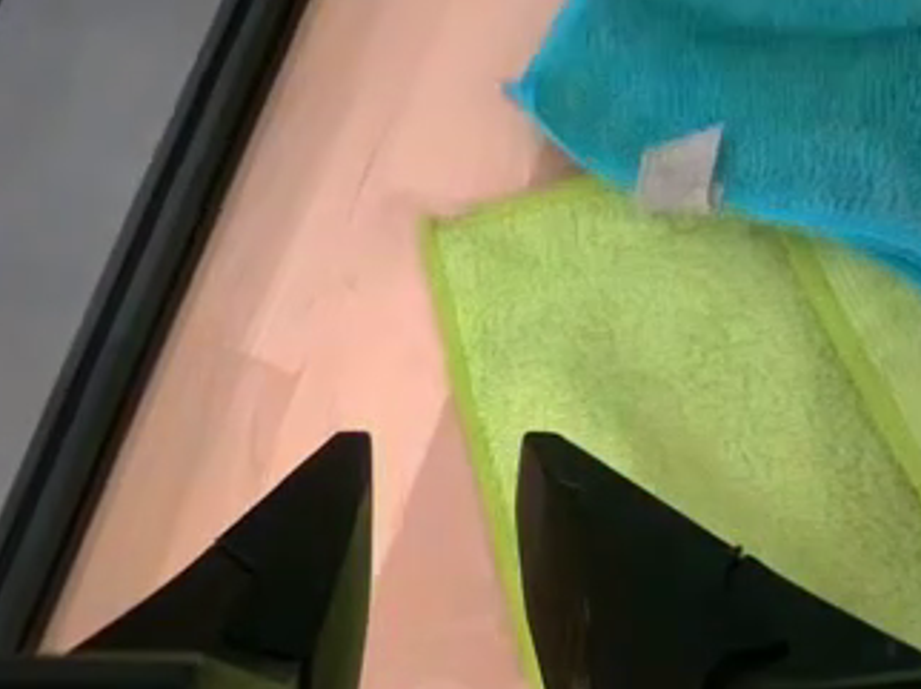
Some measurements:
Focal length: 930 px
Would a 4.4in advance of the TCP along its approach vector fall short of the towel at [845, 58]? Return a boolean. -> True
Compute the lateral displacement of the towel at [845, 58] from the center of the fingertips. -> 4.6in to the right
Given the wrist camera frame, should the end effector be moved up or down to point directly at the towel at [845, 58]? -> Up
